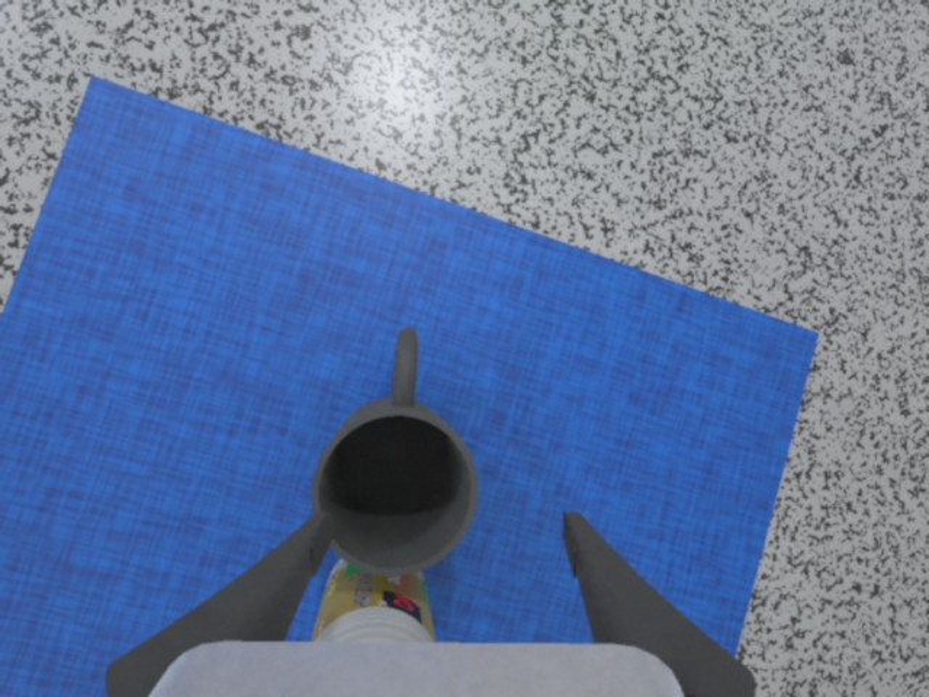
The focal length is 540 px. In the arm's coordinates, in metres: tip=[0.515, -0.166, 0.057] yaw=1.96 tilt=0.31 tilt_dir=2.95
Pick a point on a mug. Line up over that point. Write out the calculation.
Mug: pixel (397, 479)
Where the gripper would land: (418, 451)
Gap right in the image ≈ -0.012 m
Gap up in the image ≈ -0.016 m
Image right, in the arm's axes = (cos(yaw), sin(yaw)) = (cos(1.96), sin(1.96)) = (-0.379, 0.925)
Image up, in the arm's axes = (-sin(yaw), cos(yaw)) = (-0.925, -0.379)
Move = gap right × image right + gap up × image up = -0.012 × (-0.379, 0.925) + (-0.016) × (-0.925, -0.379) = (0.019, -0.005) m
New position = tip + move = (0.515, -0.166) + (0.019, -0.005) = (0.534, -0.171) m
Distance to move = √(0.019² + (-0.005)²) = 0.01965 m
Already lined up (within 0.02 m)? 0.01965 < 0.02, so yes
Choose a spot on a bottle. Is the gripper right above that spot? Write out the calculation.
Bottle: pixel (373, 607)
Where the gripper would land: (418, 451)
Gap right in the image ≈ -0.023 m
Gap up in the image ≈ -0.051 m
Image right, in the arm's axes = (cos(yaw), sin(yaw)) = (cos(1.96), sin(1.96)) = (-0.379, 0.925)
Image up, in the arm's axes = (-sin(yaw), cos(yaw)) = (-0.925, -0.379)
Move = gap right × image right + gap up × image up = -0.023 × (-0.379, 0.925) + (-0.051) × (-0.925, -0.379) = (0.056, -0.002) m
New position = tip + move = (0.515, -0.166) + (0.056, -0.002) = (0.571, -0.168) m
Distance to move = √(0.056² + (-0.002)²) = 0.056 m
Lined up (within 0.02 m)? 0.056 ≥ 0.02, so no
